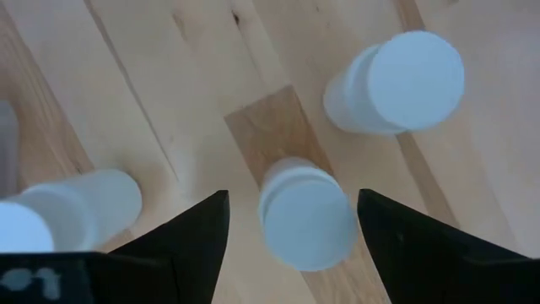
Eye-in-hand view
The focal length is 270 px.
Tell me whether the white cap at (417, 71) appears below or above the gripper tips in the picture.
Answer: above
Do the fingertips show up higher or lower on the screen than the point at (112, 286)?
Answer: higher
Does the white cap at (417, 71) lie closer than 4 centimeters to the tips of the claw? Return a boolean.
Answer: false
